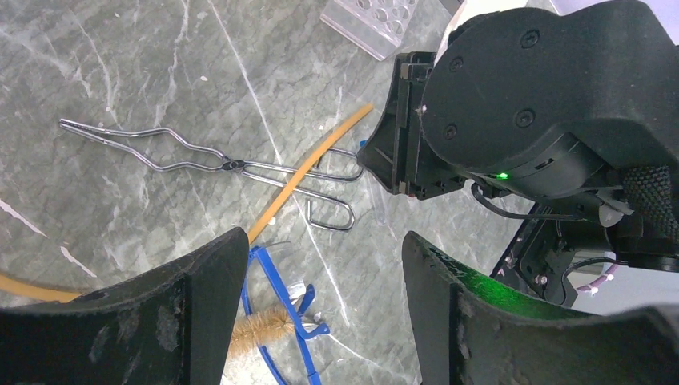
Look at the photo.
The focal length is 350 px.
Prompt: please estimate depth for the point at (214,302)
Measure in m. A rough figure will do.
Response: Around 0.11 meters

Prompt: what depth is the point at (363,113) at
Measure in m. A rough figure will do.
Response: Around 0.34 meters

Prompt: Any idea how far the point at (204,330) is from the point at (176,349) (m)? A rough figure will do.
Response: Around 0.02 meters

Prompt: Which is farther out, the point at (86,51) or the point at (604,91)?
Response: The point at (86,51)

